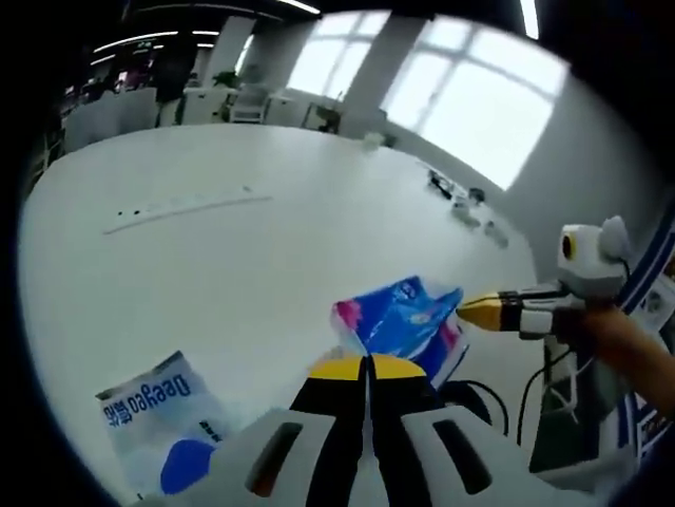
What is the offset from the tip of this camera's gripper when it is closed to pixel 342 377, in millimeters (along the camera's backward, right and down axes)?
(40, -5, -2)

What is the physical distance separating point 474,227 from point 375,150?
0.674 meters

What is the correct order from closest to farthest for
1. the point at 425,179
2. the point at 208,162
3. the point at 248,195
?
the point at 248,195 < the point at 208,162 < the point at 425,179

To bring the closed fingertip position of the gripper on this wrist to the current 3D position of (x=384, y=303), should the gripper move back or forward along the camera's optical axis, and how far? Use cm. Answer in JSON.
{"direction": "forward", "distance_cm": 6.0}

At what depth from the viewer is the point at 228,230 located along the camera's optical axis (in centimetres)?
24.9

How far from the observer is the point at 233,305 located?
18.2cm

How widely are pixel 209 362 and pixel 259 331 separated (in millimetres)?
56

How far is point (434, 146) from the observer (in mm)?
2053

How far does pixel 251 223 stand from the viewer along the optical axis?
277 millimetres

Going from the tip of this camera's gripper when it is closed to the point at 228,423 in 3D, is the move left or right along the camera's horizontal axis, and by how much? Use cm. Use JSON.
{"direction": "left", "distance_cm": 8.6}

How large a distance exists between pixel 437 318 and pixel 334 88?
3447 millimetres

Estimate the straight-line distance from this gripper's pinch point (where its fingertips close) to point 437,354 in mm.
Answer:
85

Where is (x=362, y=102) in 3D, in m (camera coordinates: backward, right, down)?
(-2.352, 0.031, -2.007)

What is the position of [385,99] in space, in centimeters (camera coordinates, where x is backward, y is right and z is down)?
(-217.2, 30.7, -192.0)

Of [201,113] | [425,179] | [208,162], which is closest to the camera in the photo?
[208,162]

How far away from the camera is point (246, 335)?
168mm

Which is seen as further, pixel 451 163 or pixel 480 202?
pixel 451 163

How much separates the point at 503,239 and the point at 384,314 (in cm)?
80.6

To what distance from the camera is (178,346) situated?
0.127 m

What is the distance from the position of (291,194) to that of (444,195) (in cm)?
75.7

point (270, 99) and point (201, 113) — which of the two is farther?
point (270, 99)

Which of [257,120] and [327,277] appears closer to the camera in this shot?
[327,277]

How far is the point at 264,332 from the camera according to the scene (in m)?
0.178

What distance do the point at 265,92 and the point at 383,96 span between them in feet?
4.930

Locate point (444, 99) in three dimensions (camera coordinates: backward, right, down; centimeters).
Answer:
(-179.3, 89.4, -169.2)

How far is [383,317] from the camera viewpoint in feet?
0.567

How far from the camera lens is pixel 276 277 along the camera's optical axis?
0.231 metres
